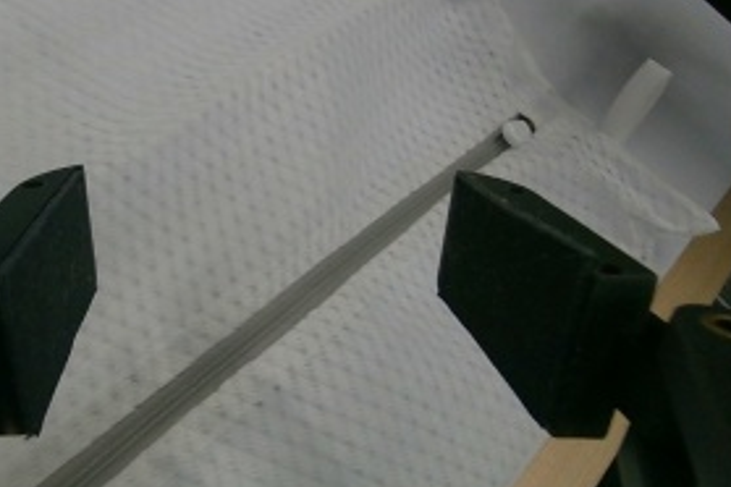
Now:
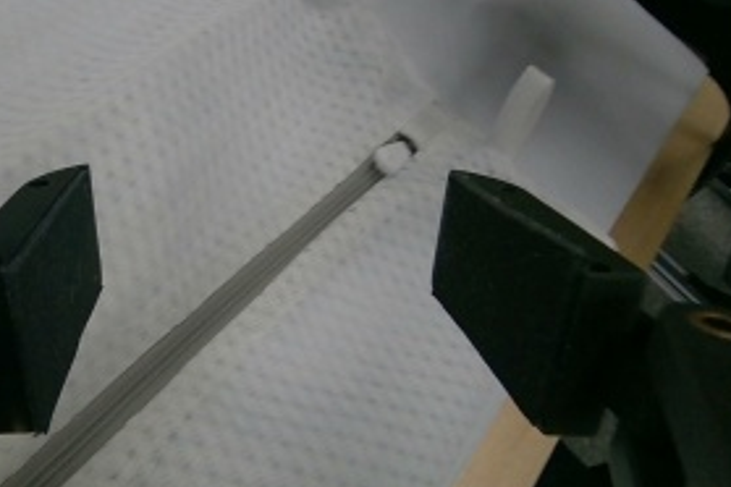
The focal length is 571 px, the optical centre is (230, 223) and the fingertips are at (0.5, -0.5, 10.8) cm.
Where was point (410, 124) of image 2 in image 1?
[530, 108]
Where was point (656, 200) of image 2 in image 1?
out of view
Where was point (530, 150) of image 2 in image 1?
[640, 136]
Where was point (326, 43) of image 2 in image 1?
[458, 32]
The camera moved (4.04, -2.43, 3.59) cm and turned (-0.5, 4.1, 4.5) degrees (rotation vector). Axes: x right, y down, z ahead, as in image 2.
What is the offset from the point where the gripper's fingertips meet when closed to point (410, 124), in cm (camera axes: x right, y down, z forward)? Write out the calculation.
Match in image 1: (530, 108)
Lens distortion: small
With the camera's turn undone = (530, 108) rotated by (0.5, -4.1, -4.5) degrees = (471, 86)
Shift in x = 471 − 410 = 61 px
Pixels from centre = 471 − 230 = 241 px
Depth = (focal length × move right − pixels from centre × move ahead) ÷ shift = (571 × 4.04 − 241 × 3.59) ÷ 61 = (2306.84 − 865.19) ÷ 61 = 1441.65 ÷ 61 = 23.6 cm
Right of the camera = (x − centre x) × depth ÷ focal length = (410 − 230) × 23.6 ÷ 571 = 7.4 cm
Down from the camera = (y − centre y) × depth ÷ focal length = (124 − 223) × 23.6 ÷ 571 = -4.1 cm
From the fingertips = (right, down, depth) − fingertips = (7.4, -4.1, 23.6) − (0.5, -0.5, 10.8) = (6.9, -3.6, 12.8) cm
Between the fingers? no
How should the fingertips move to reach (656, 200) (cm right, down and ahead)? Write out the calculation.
Match in image 1: out of view, so can't triangulate
Estimated depth ≈ 27.8 cm
Right of the camera ≈ 21.0 cm
Down from the camera ≈ -1.1 cm
From the fingertips = (right, down, depth) − fingertips = (21.0, -1.1, 27.8) − (0.5, -0.5, 10.8) = (20.5, -0.6, 17.0) cm
Between the fingers? no
